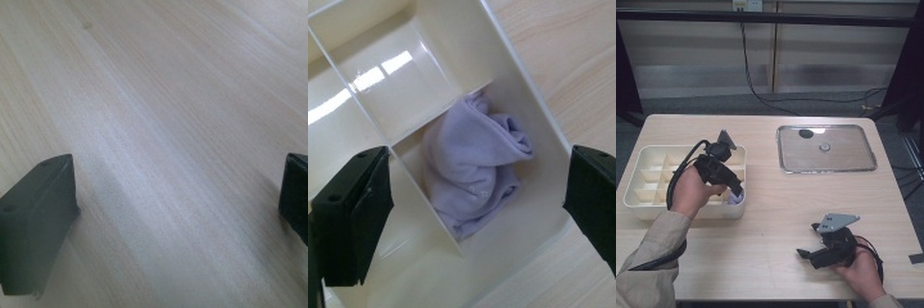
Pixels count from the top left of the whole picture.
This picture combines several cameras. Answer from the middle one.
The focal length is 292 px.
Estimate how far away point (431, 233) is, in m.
0.182
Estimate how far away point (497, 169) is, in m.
0.149
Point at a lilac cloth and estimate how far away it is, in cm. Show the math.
Location: (476, 165)
Opposite edges: (431, 202), (515, 118)
Apparent span = sqrt((515 - 431)^2 + (202 - 118)^2) = 119 px
Real span: about 5.9 cm
Distance from the camera = focal length * real span / apparent span = 292 * 5.9 / 119 = 14.5 cm
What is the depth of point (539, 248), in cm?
11.5
